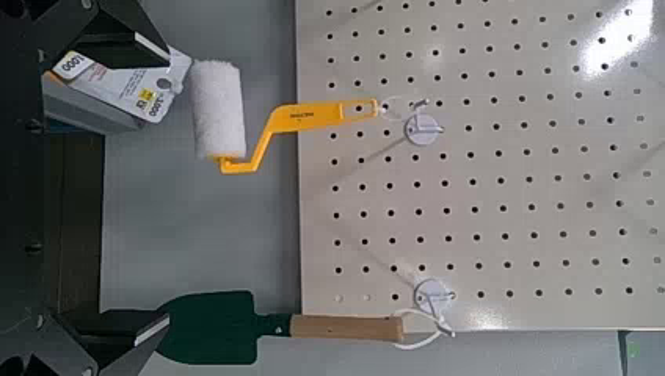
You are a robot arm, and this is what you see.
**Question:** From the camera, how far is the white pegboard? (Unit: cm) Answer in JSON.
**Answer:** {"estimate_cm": 35.3}

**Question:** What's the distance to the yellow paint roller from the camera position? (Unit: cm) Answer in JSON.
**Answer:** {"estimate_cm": 27.6}

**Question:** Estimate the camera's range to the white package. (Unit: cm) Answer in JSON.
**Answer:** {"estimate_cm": 26.7}

